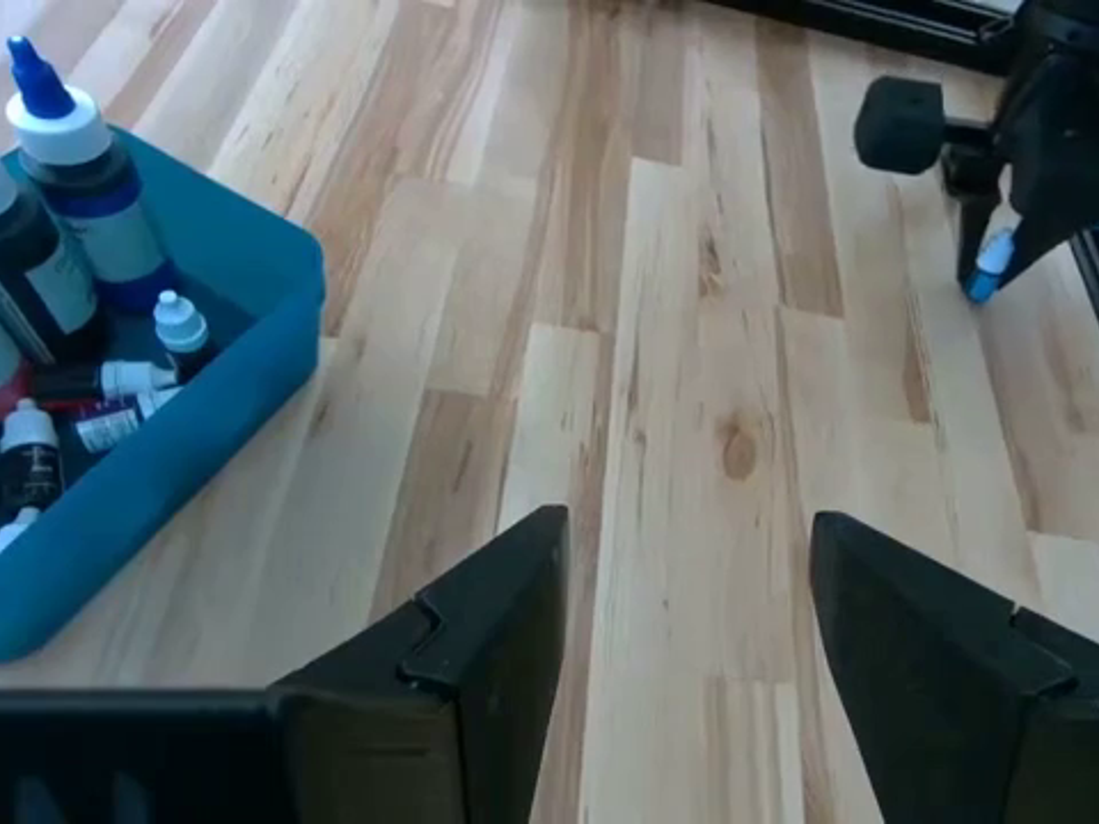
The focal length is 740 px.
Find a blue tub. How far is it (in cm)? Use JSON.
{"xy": [248, 255], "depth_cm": 31.6}
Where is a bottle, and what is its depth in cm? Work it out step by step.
Position in the image: (74, 159)
Opposite edges: (45, 195), (121, 149)
Apparent span = √((121 − 45)² + (195 − 149)²) = 89 px
Real span ≈ 3.2 cm
Depth = focal length × real span / apparent span = 740 × 3.2 / 89 = 26.6 cm
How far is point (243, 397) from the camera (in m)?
0.294
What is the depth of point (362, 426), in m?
0.337
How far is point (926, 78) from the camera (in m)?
0.631
